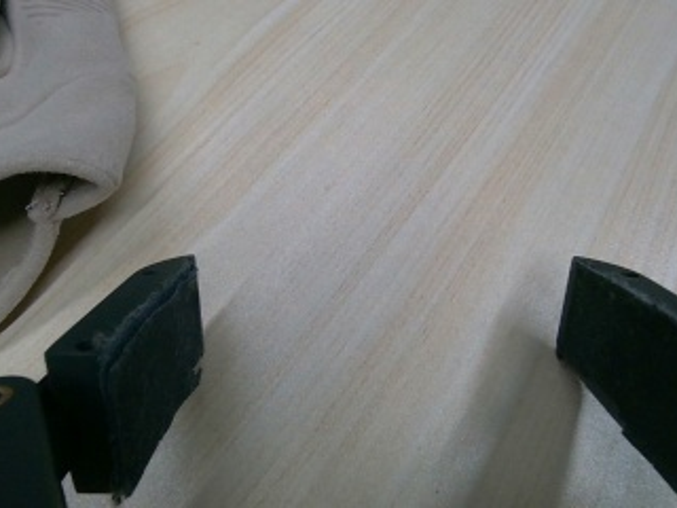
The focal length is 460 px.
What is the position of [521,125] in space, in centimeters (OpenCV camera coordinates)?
(5.5, -3.9, 13.8)

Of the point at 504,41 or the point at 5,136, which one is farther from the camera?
the point at 504,41

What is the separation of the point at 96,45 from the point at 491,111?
0.12 meters

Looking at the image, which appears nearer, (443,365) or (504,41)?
(443,365)

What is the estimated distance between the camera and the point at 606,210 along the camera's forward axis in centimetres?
12.4

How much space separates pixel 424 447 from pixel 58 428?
6.9cm

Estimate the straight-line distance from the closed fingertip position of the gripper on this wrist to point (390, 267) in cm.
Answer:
0.6

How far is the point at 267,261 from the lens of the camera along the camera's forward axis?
117mm

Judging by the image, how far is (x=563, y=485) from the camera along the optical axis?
0.09 m

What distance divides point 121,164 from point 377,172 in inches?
2.59

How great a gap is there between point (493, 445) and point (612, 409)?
0.03 m

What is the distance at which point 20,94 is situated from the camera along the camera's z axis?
0.13 meters

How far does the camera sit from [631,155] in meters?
0.13

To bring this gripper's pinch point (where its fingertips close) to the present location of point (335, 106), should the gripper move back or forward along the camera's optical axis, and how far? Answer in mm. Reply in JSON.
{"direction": "forward", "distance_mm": 28}

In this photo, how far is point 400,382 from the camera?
104mm

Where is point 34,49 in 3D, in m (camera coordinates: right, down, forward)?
(-0.088, -0.059, 0.133)

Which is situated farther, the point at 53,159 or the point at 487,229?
the point at 487,229

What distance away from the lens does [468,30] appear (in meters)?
0.16

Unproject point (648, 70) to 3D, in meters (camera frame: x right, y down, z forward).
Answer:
(0.101, -0.060, 0.149)

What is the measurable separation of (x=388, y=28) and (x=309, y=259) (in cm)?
9.2

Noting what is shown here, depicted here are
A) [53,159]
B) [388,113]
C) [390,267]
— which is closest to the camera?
[53,159]

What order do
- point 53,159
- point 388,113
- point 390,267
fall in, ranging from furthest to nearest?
point 388,113 → point 390,267 → point 53,159

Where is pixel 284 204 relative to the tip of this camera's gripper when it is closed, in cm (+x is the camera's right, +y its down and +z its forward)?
(-2.5, -2.1, 1.2)

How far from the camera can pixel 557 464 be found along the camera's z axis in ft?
0.32

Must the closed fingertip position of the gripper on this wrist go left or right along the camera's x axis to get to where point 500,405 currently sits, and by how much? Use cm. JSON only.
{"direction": "right", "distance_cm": 2.6}

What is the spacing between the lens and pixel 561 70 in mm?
148

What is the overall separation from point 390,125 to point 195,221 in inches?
2.48
